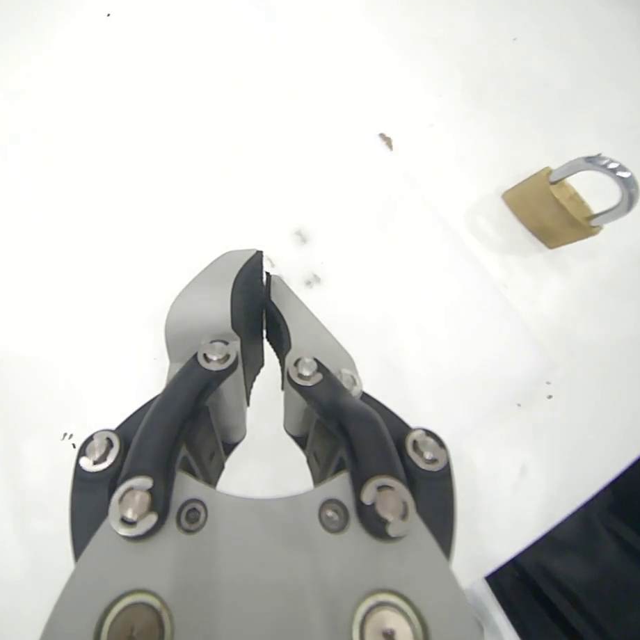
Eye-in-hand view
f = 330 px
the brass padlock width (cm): 6
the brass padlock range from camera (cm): 18
